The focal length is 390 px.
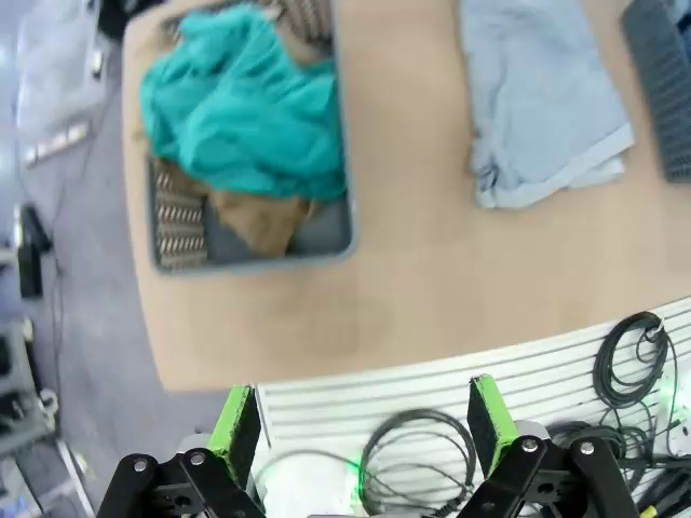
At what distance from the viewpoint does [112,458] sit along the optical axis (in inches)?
60.52

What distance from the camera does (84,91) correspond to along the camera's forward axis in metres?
1.359

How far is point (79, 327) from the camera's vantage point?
1.534 metres

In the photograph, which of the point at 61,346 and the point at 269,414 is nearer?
the point at 269,414

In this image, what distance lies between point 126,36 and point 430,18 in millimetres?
488

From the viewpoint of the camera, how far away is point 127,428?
151.8cm

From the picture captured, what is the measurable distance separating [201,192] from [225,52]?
0.567ft

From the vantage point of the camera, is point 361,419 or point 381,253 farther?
point 361,419

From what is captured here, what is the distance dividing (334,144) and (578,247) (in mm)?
342

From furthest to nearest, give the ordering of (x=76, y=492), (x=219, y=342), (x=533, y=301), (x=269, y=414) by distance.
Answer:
(x=76, y=492), (x=269, y=414), (x=219, y=342), (x=533, y=301)

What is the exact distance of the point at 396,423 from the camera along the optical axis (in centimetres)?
62.4

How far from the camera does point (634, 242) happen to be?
0.444 m

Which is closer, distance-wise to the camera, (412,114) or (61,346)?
(412,114)

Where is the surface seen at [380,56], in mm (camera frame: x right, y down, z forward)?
(47, -268, 471)

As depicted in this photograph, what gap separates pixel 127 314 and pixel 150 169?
1360 millimetres

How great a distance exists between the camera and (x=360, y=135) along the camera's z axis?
0.481 m

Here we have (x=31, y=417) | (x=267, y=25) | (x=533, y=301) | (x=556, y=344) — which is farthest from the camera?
(x=31, y=417)

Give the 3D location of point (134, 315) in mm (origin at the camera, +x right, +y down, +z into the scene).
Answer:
(-888, 235, 1490)

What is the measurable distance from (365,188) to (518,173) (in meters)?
0.188

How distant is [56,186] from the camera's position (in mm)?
1536

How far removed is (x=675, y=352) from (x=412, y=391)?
1.704ft

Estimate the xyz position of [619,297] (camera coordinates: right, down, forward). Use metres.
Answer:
(0.380, 0.052, 0.450)

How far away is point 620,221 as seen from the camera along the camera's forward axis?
0.445 m
